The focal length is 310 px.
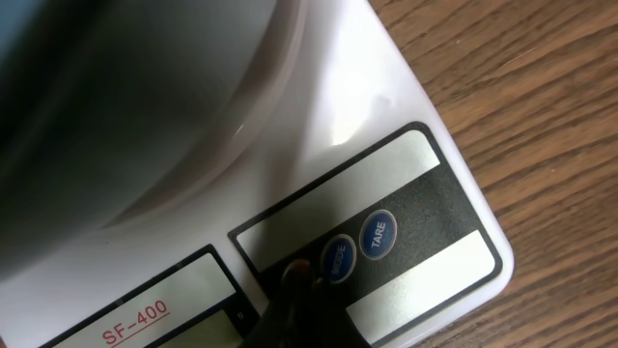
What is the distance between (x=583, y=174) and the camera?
11.1 cm

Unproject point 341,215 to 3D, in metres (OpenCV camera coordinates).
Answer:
(0.009, 0.012, 0.095)

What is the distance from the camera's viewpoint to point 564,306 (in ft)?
0.36

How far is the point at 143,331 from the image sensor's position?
0.319 feet

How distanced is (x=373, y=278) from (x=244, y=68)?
0.244 feet

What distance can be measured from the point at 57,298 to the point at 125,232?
0.03 meters

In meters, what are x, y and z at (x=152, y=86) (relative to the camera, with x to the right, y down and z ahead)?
(-0.044, -0.025, 0.087)

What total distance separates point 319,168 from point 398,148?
2.4cm

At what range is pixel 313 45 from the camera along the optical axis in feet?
0.31

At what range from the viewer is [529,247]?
0.11 metres

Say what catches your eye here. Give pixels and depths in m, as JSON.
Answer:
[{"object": "scale", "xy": [386, 116], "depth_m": 0.093}]

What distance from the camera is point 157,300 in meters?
0.10

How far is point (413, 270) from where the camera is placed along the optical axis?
97 millimetres

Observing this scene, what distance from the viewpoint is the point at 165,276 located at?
96mm

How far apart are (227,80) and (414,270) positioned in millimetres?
80
